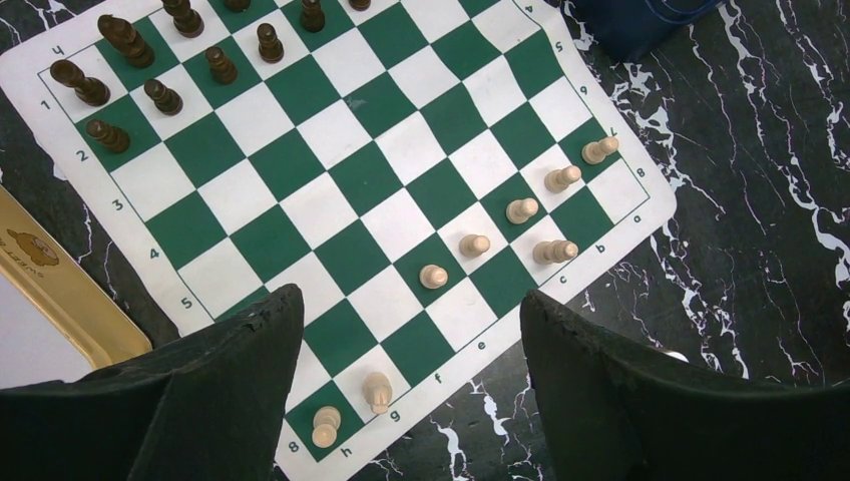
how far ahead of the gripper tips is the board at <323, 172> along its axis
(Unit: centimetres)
13.6
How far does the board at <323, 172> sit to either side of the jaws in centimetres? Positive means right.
-5.9
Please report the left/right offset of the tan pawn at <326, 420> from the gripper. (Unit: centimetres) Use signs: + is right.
-5.3
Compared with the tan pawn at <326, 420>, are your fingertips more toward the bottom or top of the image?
top
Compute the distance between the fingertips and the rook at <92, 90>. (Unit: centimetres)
24.6
